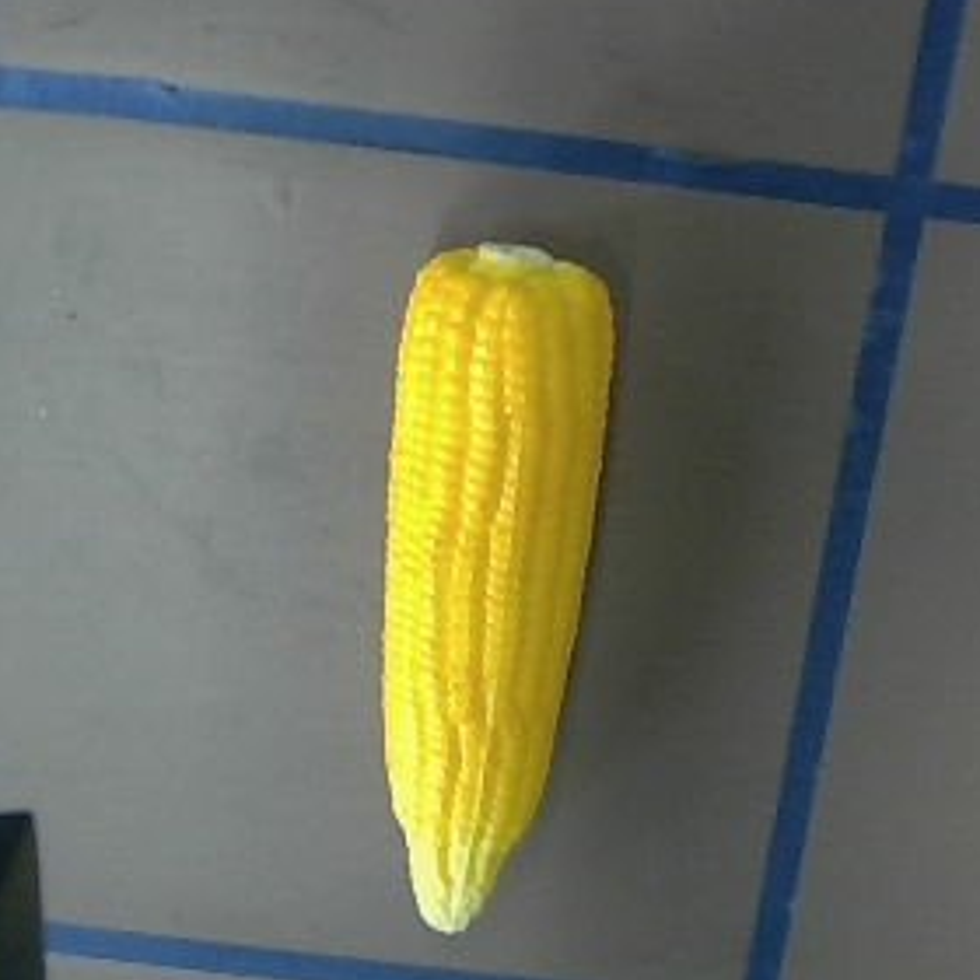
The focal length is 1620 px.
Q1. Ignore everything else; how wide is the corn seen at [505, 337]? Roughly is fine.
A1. 5 cm.

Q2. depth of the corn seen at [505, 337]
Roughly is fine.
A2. 37 cm.

